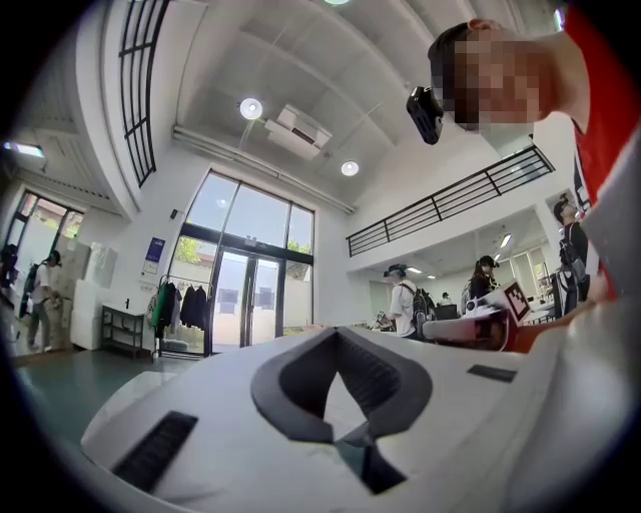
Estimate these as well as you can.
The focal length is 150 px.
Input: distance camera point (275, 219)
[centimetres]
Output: Roughly 407.0 centimetres
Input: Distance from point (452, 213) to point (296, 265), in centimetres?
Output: Roughly 407.4 centimetres
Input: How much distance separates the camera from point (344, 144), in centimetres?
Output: Roughly 407.3 centimetres
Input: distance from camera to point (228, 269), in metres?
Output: Roughly 2.925 metres
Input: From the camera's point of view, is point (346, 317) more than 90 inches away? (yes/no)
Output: Yes
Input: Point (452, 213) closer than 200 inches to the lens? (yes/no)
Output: Yes
